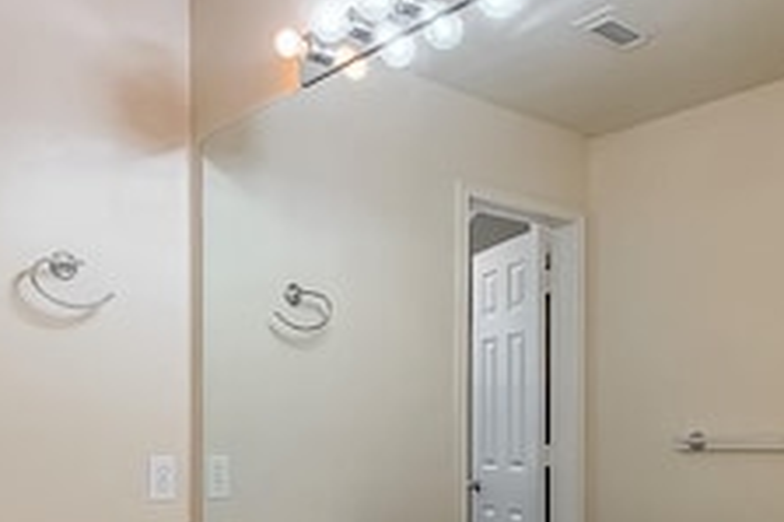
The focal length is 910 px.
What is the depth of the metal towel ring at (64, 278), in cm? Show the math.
Endpoints: (32, 260), (90, 317)
Physical span ~ 21.3 cm
Span in pixels = sqrt((90 - 32)**2 + (317 - 260)**2) = 81 px
Depth = focal length * physical span / span in pixels = 910 * 21.3 / 81 = 239.3 cm
